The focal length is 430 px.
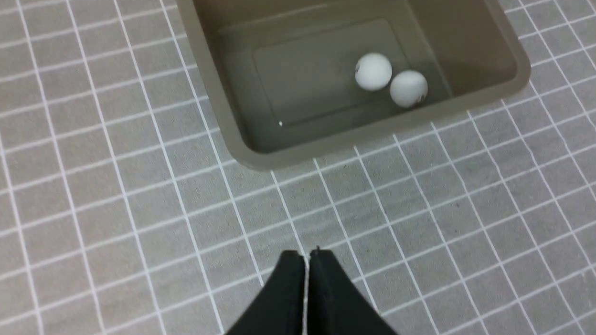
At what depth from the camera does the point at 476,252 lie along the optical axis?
1.494 feet

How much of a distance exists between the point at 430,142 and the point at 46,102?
1.348 ft

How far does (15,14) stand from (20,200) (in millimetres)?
210

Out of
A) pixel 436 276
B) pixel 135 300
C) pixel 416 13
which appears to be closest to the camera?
pixel 135 300

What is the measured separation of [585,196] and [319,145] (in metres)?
0.345

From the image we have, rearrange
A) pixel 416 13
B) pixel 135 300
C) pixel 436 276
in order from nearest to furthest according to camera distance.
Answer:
pixel 135 300, pixel 436 276, pixel 416 13

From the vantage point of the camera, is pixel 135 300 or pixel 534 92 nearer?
pixel 135 300

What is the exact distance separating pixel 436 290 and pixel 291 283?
0.383 meters

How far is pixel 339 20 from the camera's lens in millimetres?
525

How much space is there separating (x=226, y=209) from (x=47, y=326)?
0.603 ft

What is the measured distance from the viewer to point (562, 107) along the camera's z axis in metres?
0.540

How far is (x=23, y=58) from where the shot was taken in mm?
452

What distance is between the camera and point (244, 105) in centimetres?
46.8

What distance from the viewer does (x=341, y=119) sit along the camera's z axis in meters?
0.482

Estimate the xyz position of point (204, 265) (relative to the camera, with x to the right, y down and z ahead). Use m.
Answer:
(-0.089, 0.093, 0.410)

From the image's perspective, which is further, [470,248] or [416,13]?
[416,13]

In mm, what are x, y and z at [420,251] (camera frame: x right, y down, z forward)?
(128, 87, 447)

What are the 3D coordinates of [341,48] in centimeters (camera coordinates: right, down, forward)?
(5.2, -14.0, 51.3)

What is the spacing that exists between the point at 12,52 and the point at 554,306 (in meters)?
0.623

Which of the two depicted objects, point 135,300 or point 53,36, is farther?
point 53,36

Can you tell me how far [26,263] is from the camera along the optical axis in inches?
15.30

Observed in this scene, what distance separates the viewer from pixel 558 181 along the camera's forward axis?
1.645 ft

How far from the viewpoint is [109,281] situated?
0.393 meters
